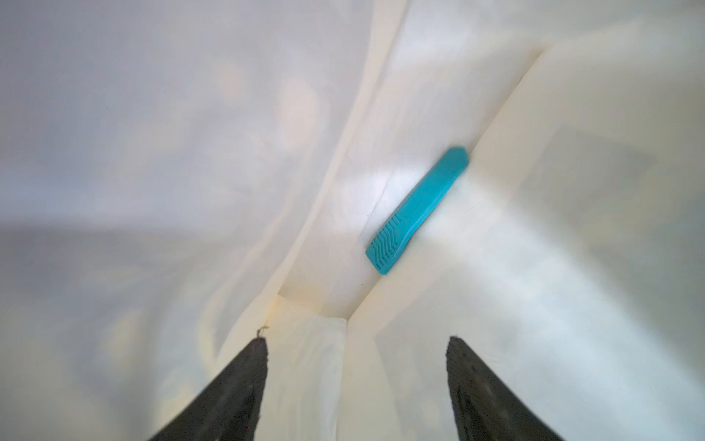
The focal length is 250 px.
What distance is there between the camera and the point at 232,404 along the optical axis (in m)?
0.071

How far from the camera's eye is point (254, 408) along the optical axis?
0.085 metres

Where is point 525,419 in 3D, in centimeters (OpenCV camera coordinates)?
(4.2, 4.6, 6.0)

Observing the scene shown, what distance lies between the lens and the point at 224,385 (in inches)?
2.71

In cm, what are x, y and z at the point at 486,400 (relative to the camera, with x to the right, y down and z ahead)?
(3.6, 4.8, 6.8)

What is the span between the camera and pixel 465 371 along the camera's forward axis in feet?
0.261

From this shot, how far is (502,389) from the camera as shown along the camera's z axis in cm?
6.9

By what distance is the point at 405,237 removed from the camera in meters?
0.266

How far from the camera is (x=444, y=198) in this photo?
257 millimetres

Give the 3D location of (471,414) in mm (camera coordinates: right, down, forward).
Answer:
(38, 61, 80)

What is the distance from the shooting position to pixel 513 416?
6.1 cm

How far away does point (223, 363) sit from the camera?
0.872 feet
